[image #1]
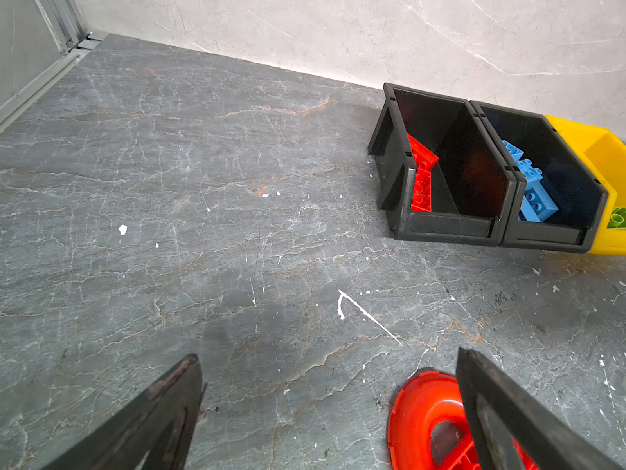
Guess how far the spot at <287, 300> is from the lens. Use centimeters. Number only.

23.6

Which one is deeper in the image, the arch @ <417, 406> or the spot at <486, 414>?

arch @ <417, 406>

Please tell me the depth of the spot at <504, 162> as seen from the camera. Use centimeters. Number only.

26.0

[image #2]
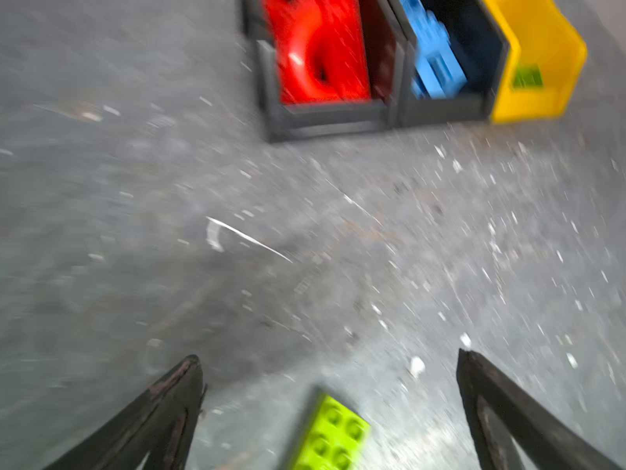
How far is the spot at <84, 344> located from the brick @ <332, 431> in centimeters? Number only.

16.3

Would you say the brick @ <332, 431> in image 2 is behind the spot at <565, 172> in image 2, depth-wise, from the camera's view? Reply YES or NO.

NO

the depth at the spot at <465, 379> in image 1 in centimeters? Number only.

9.0

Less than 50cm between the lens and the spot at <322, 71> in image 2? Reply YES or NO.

YES

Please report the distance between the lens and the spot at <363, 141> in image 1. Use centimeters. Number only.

37.1

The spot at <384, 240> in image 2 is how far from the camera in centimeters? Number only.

23.5

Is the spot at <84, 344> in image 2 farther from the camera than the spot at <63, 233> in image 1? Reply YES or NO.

NO

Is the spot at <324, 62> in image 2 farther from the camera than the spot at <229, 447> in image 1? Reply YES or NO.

YES

